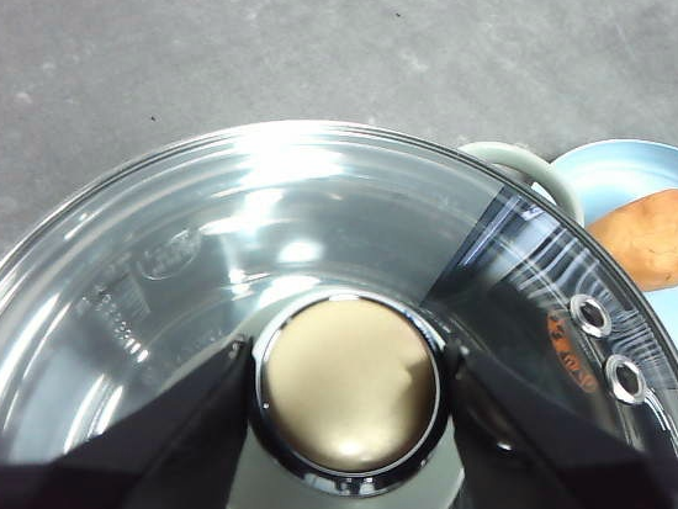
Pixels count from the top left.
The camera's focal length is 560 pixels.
> Say the depth of the spot at pixel (x=200, y=282). [m] Roughly is fine.
approx. 0.22 metres
> Answer this for the image: the spot at pixel (x=128, y=216) closer to the camera than the spot at pixel (x=430, y=9)?
yes
> Tell me the distance between the camera and the spot at pixel (x=657, y=228). [m] Roughly is fine.
approx. 0.32 metres
> How much distance separates the camera from the spot at pixel (x=59, y=133) in m? Roughly is fine.
approx. 0.37 metres
> Estimate depth: the spot at pixel (x=284, y=441). [m] Roughly is fine.
approx. 0.11 metres
